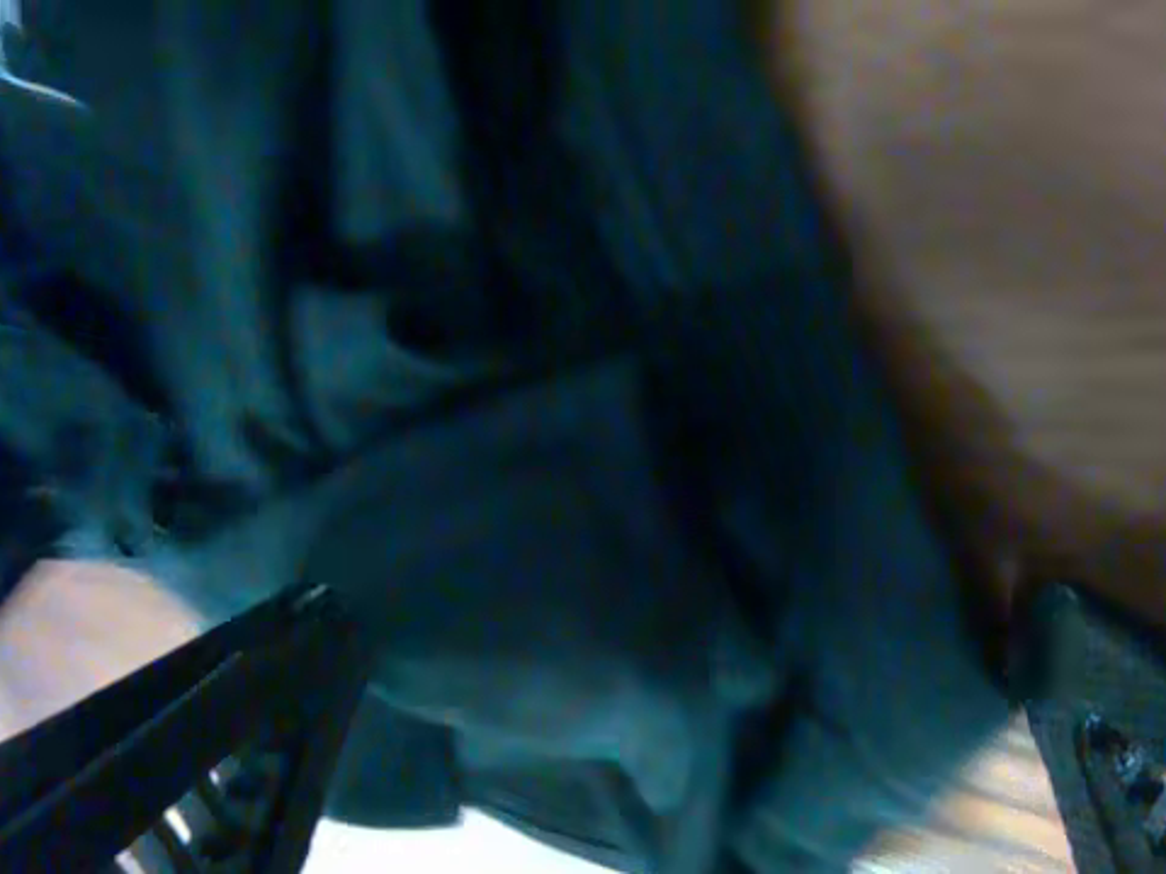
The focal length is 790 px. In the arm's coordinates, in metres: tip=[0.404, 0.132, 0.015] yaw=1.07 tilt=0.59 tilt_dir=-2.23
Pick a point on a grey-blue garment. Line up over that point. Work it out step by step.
Grey-blue garment: at (419, 353)
Where the gripper would land: (744, 667)
Offset right in the picture ~ -0.053 m
Offset up in the picture ~ 0.036 m
Picture right, in the arm's axes = (cos(yaw), sin(yaw)) = (cos(1.07), sin(1.07)) = (0.480, 0.877)
Picture up, in the arm's axes = (-sin(yaw), cos(yaw)) = (-0.877, 0.480)
Move = offset right * picture right + offset up * picture up = -0.053 * (0.480, 0.877) + 0.036 * (-0.877, 0.480) = (-0.057, -0.029) m
Goal = tip + move = (0.404, 0.132) + (-0.057, -0.029) = (0.347, 0.103) m
Length of the move = sqrt((-0.057)**2 + (-0.029)**2) = 0.064 m
Lined up before moving (within 0.02 m)? 0.064 >= 0.02, so no
